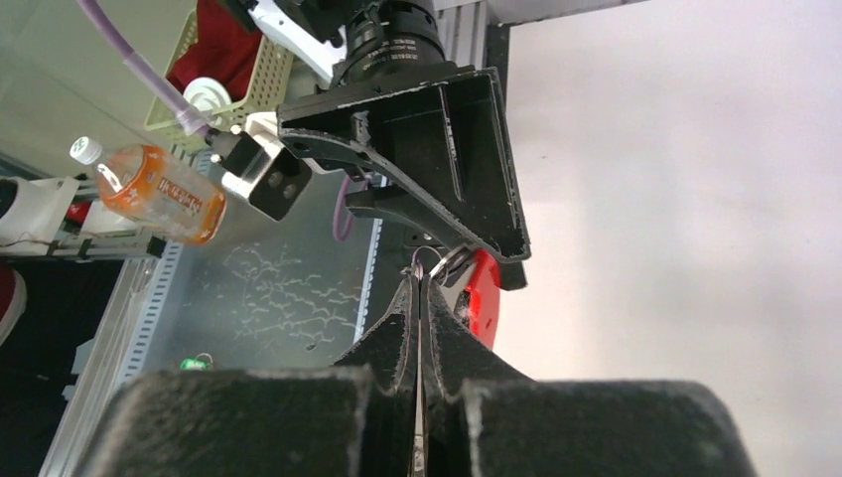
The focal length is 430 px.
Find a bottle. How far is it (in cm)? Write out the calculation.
Location: (153, 189)
Endpoints: (129, 218), (163, 150)
Size in pixels = √((163 − 129)² + (218 − 150)²) = 76 px
Actual size ≈ 9.8 cm
Depth = focal length × actual size / size in pixels = 430 × 9.8 / 76 = 55.4 cm
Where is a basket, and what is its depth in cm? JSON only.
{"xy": [273, 64], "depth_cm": 70.0}
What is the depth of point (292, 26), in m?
0.434
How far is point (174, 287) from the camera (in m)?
0.640
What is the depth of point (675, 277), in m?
0.419
